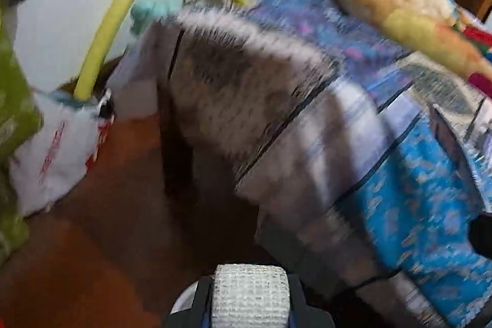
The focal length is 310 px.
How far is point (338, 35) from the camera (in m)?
0.445
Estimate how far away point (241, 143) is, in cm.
41.0
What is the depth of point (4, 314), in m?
0.539
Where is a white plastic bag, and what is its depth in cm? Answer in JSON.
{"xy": [60, 154], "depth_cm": 66.8}
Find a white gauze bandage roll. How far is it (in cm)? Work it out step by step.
Position in the image: (250, 296)
Endpoints: (211, 313), (288, 317)
Size in the image = sqrt((288 - 211)^2 + (317 - 313)^2) = 77 px
Actual size: about 2.4 cm
Distance = focal length * actual size / size in the image = 310 * 2.4 / 77 = 9.7 cm
